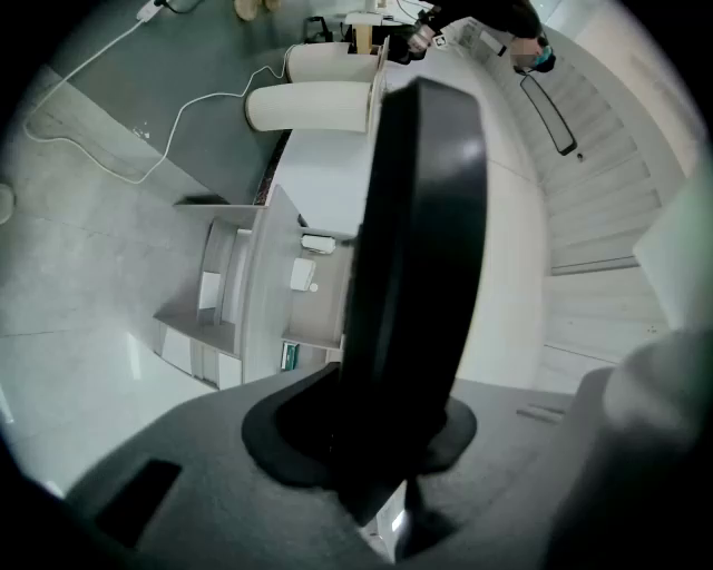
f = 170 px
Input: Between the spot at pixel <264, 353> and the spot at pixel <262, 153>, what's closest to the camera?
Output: spot at pixel <264, 353>
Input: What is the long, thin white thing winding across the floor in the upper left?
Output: A white power cable.
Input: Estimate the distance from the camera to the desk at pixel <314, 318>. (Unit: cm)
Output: 96.9
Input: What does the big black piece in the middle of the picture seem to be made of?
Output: It looks like smooth black plastic.
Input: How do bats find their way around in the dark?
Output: Many bats make high-pitched calls and listen for the echoes.
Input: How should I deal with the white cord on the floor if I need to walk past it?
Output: Step over it or move it gently aside so nobody trips and the plug isn't yanked.
